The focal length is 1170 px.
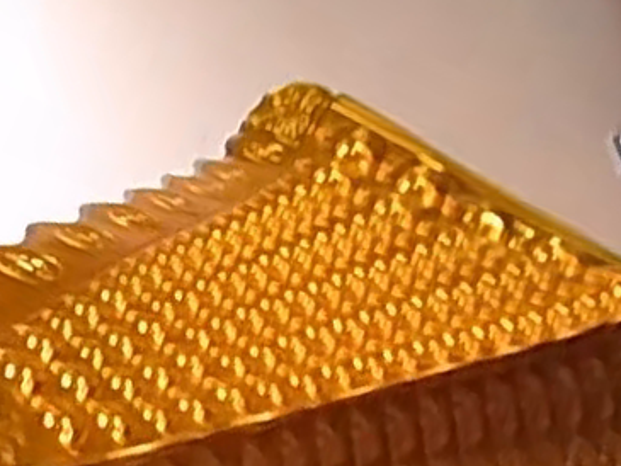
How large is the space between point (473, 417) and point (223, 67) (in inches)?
19.50

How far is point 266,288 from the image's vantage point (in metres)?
0.619

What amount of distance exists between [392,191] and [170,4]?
0.293 meters

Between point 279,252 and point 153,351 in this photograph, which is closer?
point 153,351

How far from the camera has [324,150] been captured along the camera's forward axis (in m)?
0.916

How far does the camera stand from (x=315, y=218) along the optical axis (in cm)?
78.1

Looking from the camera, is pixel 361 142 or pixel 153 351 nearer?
pixel 153 351

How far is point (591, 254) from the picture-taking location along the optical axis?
0.872 metres

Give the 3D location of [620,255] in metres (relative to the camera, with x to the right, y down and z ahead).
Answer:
(0.226, 0.016, 0.886)

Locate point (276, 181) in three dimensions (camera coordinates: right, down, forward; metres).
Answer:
(-0.025, -0.037, 0.838)

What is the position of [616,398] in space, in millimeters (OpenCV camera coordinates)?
(184, 99, 735)

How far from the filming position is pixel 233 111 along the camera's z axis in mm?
999

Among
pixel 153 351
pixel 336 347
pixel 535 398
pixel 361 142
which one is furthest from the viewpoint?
pixel 361 142

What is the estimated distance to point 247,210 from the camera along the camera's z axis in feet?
2.442

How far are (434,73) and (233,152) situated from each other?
225 mm

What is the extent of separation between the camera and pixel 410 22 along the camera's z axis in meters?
1.037

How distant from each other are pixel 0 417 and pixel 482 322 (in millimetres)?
350

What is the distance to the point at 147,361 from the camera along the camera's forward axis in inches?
19.41

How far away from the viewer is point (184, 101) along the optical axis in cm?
100.7

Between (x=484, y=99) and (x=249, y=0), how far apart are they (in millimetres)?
228

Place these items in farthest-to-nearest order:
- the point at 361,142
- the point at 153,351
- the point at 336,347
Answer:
the point at 361,142
the point at 336,347
the point at 153,351
